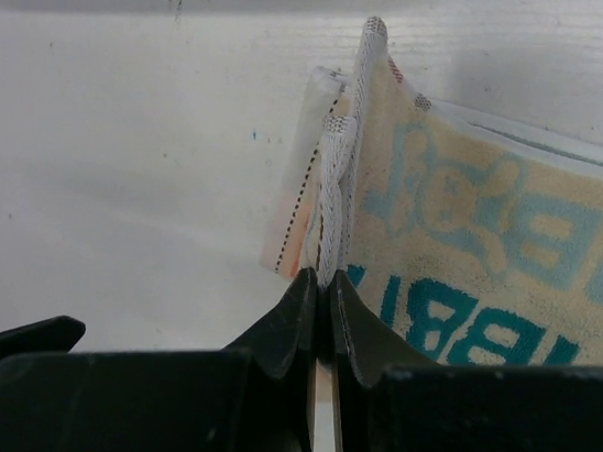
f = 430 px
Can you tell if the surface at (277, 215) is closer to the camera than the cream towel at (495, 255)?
no

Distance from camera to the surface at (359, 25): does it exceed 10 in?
no

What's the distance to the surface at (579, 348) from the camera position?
about 190 mm

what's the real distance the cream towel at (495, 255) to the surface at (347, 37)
about 131 mm

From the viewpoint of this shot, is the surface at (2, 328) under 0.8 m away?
yes

